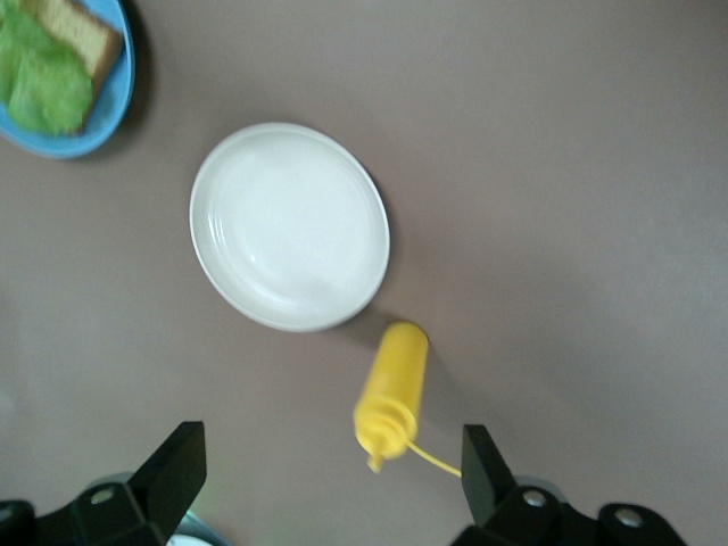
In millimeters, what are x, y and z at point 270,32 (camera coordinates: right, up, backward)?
(-84, 211, -379)

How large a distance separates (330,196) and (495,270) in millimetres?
171

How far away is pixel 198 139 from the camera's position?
1.397 feet

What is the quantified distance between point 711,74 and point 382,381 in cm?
34.6

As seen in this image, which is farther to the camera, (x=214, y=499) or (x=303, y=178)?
(x=214, y=499)

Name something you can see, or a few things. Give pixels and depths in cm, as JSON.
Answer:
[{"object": "yellow squeeze bottle", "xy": [393, 388], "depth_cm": 34.7}]

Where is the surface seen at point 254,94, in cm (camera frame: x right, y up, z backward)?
(-10.3, 16.5, -40.1)

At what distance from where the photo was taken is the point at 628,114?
0.351 metres

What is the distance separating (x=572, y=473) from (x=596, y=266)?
240 mm

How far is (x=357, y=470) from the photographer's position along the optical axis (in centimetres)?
53.5

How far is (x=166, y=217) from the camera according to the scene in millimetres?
463

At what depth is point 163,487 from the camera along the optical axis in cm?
11.8

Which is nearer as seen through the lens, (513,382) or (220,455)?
(513,382)

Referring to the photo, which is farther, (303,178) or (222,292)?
(222,292)

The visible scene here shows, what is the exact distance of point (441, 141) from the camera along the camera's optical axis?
38.5cm

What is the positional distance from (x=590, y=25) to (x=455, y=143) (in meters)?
0.132

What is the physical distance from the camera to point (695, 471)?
450mm

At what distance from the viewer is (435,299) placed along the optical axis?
1.436ft
